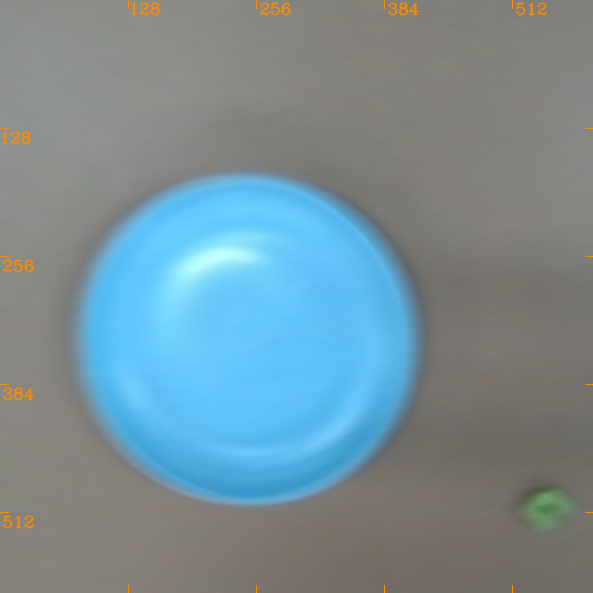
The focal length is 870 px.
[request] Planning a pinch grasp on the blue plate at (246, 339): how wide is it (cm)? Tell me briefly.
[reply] About 20.2 centimeters, judging by the image.
